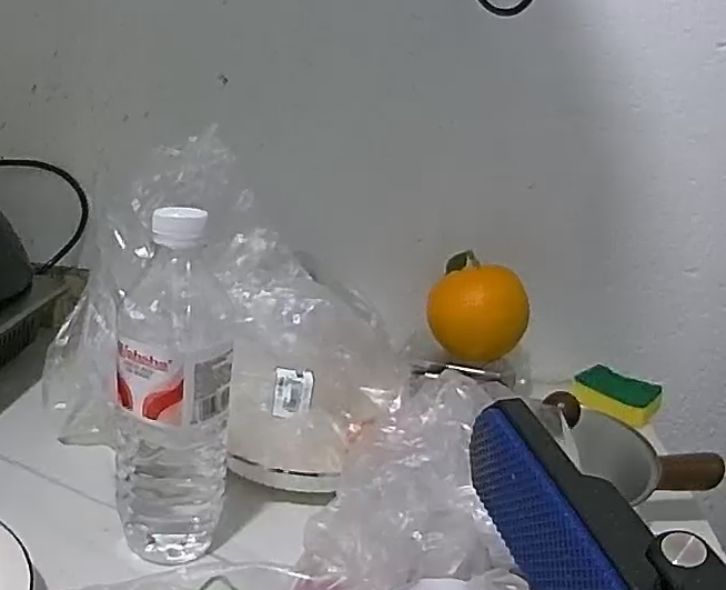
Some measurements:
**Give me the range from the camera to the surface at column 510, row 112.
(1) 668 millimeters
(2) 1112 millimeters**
1

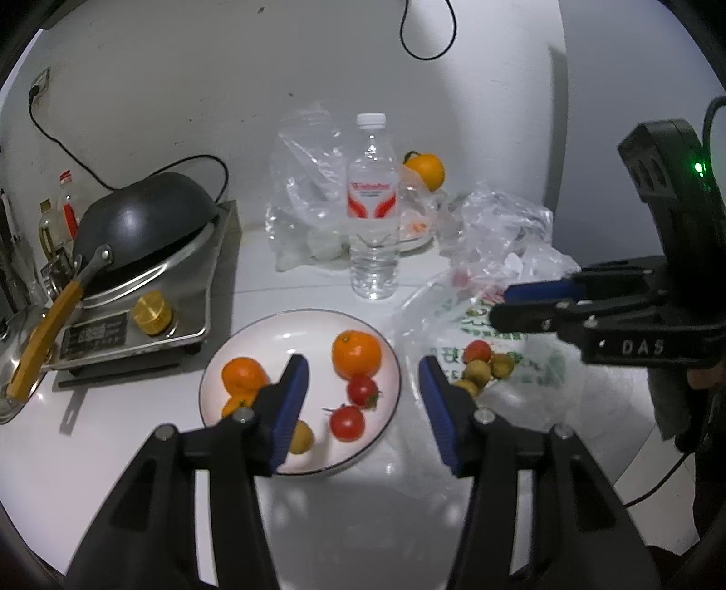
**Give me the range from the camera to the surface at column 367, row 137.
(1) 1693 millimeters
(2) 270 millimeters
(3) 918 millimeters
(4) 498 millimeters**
2

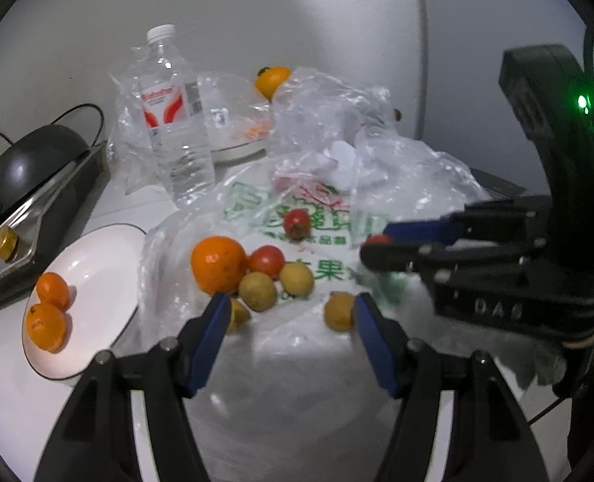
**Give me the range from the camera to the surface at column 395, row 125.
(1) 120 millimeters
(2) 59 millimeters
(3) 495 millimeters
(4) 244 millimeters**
4

